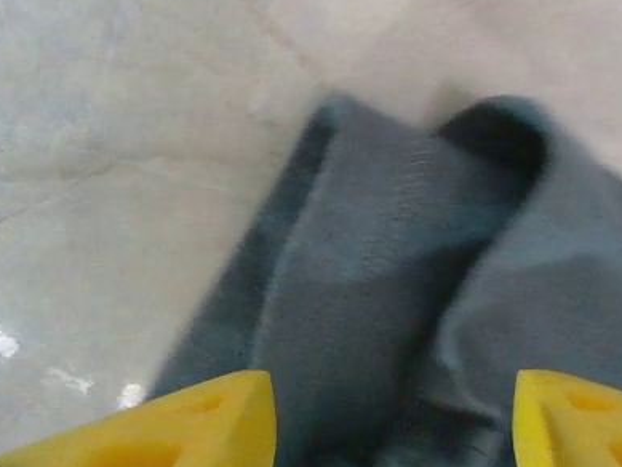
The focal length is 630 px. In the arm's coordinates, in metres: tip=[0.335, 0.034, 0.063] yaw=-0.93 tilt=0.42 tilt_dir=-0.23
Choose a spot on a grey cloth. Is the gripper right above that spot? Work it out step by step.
Grey cloth: pixel (414, 267)
Spot straight below the gripper: (343, 297)
Offset right in the picture ≈ 0.016 m
Offset up in the picture ≈ 0.004 m
Picture right, in the arm's axes = (cos(yaw), sin(yaw)) = (cos(-0.93), sin(-0.93)) = (0.598, -0.802)
Picture up, in the arm's axes = (-sin(yaw), cos(yaw)) = (0.802, 0.598)
Move = offset right × picture right + offset up × picture up = 0.016 × (0.598, -0.802) + 0.004 × (0.802, 0.598) = (0.013, -0.010) m
Goal = tip + move = (0.335, 0.034) + (0.013, -0.010) = (0.348, 0.024) m
Length of the move = √(0.013² + (-0.010)²) = 0.016 m
Lined up (within 0.02 m)? 0.016 < 0.02, so yes
